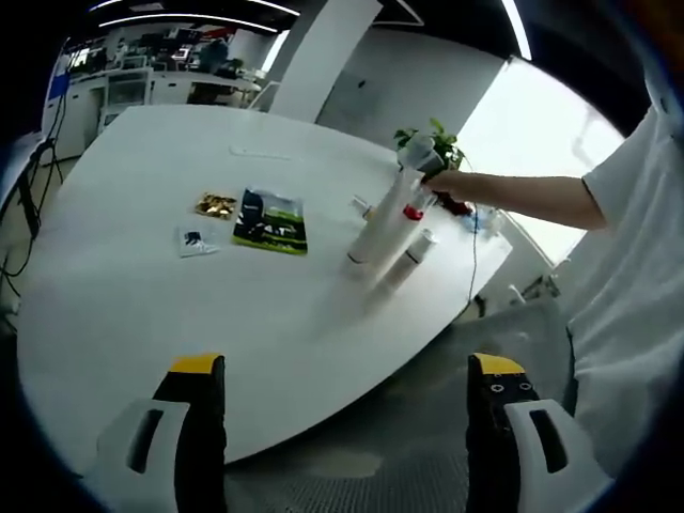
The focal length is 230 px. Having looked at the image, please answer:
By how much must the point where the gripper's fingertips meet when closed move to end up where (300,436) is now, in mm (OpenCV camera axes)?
(-43, 127, 43)

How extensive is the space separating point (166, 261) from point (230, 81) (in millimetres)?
2683

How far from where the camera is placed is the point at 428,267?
49.9 cm

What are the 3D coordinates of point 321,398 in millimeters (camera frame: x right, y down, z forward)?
(-26, 146, 200)

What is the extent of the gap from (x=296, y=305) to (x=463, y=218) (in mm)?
1022

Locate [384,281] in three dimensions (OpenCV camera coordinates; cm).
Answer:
(6.4, 4.3, 38.6)

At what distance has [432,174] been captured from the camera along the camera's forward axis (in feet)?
1.185

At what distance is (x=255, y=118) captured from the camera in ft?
2.651

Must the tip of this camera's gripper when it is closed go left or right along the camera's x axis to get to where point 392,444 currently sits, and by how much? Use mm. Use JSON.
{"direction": "right", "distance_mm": 53}

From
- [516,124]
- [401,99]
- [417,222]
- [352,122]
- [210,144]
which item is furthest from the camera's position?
[352,122]

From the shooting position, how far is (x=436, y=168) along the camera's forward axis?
1.166 feet

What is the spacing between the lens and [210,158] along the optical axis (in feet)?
1.365

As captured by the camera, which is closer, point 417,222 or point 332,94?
point 417,222

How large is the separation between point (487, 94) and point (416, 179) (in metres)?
2.726

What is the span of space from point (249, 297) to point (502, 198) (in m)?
0.404

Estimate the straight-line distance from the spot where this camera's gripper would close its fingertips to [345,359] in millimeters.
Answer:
142

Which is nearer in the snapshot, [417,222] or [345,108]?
[417,222]

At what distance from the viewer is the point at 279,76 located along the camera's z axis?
2.022 meters

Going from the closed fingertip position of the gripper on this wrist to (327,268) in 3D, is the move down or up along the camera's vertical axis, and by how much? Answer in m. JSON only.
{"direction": "up", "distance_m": 0.032}

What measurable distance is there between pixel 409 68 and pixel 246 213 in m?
3.228

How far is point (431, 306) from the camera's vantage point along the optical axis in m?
0.400

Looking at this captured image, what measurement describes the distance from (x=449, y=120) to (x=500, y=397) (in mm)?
2870

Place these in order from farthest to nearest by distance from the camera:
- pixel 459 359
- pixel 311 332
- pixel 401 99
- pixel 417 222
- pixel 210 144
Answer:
pixel 401 99 > pixel 210 144 > pixel 417 222 > pixel 459 359 > pixel 311 332

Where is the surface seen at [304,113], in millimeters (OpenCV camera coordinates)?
(-576, -1922, 2577)

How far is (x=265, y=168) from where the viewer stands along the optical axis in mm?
490

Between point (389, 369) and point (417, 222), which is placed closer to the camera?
point (389, 369)

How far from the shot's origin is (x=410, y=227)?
0.332 m
